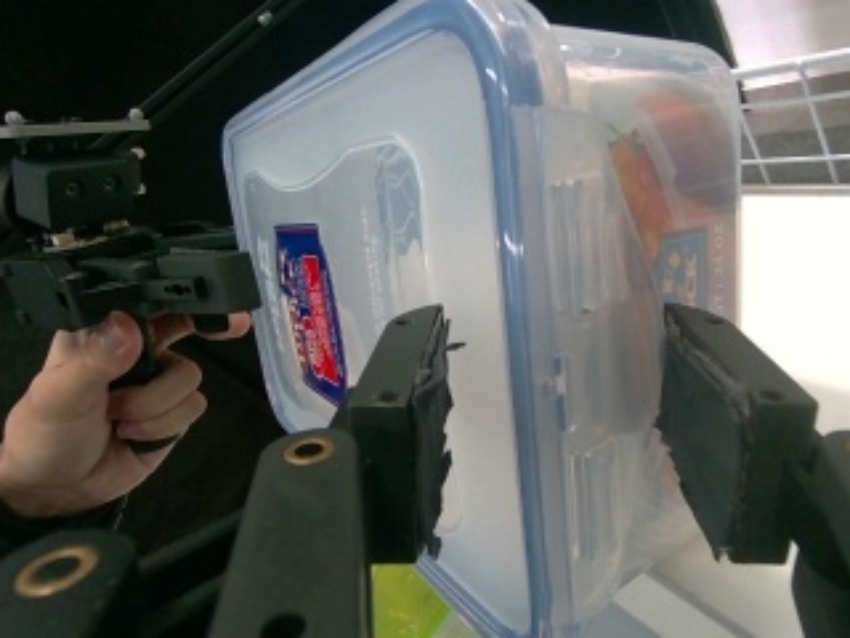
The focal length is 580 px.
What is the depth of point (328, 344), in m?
0.211
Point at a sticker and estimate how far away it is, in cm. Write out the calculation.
Pixel: (304, 264)
Edge pixels: (294, 226), (329, 401)
Apparent size = √((329 − 294)² + (401 − 226)²) = 178 px
Actual size ≈ 6.7 cm
Depth = focal length × actual size / apparent size = 580 × 6.7 / 178 = 21.8 cm
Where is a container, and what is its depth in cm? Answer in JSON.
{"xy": [482, 168], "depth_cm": 9.3}
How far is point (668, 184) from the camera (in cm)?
10.9
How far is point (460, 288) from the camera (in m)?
0.115
